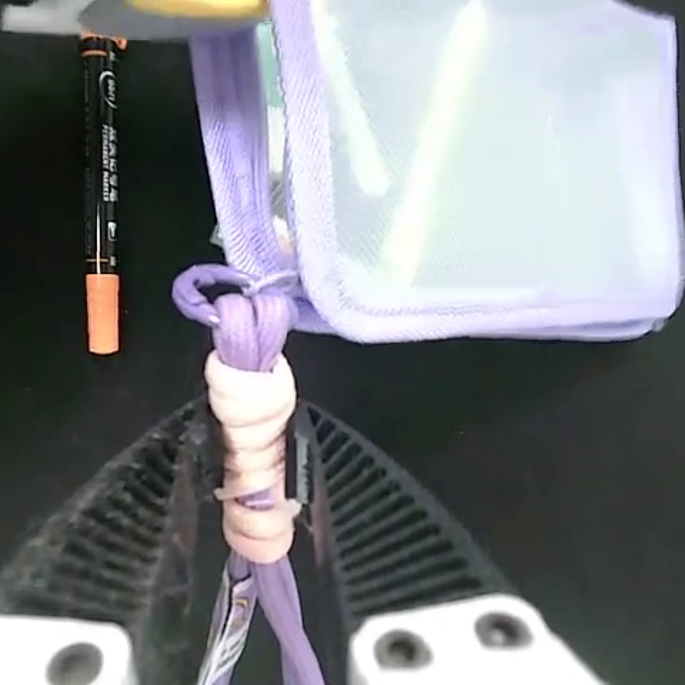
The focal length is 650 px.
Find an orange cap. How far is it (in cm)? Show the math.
Position in the image: (102, 286)
Edges: (102, 274), (102, 354)
Apparent size = 354 - 274 = 80 px
Actual size ≈ 2.6 cm
Distance from the camera = focal length * actual size / apparent size = 650 * 2.6 / 80 = 21.1 cm
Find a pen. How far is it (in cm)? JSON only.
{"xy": [102, 50], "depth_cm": 21.0}
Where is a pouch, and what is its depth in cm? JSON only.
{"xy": [511, 150], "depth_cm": 25.0}
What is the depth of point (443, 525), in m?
0.10
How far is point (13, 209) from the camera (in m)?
0.21
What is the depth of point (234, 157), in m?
0.15
